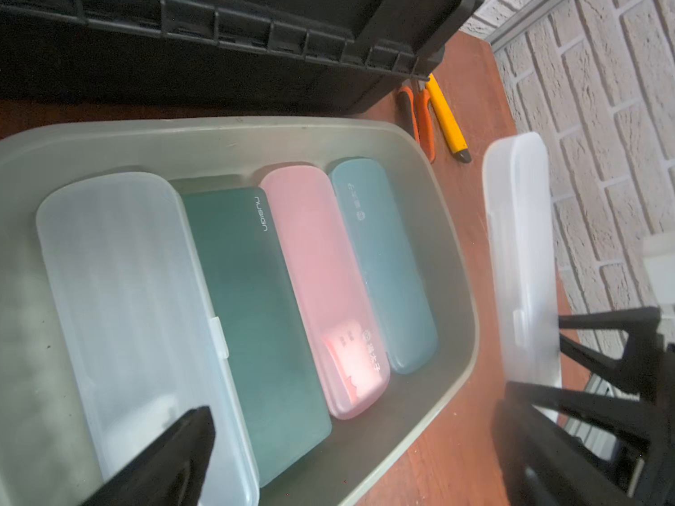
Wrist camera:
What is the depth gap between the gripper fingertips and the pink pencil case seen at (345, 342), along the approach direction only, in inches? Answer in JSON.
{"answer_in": 5.9}
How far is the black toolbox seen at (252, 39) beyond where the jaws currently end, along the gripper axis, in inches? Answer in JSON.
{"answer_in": 6.1}
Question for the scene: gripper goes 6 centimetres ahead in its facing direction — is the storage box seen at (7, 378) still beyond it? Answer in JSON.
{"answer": false}
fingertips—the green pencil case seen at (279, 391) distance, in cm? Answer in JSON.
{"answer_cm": 15.1}
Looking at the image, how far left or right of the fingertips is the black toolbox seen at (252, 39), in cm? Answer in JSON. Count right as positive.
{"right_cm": -6.3}
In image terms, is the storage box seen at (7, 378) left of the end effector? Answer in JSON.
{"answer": true}
